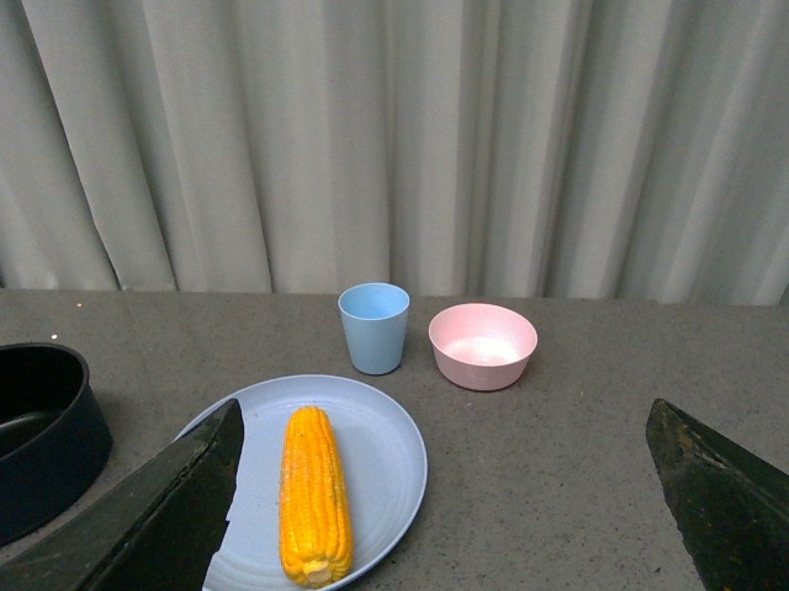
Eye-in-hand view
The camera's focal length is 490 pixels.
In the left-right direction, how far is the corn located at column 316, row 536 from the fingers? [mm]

left: 61mm

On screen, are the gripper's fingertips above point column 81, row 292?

no

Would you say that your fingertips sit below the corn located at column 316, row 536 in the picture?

no

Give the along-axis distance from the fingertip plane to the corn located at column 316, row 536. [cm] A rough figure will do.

13cm

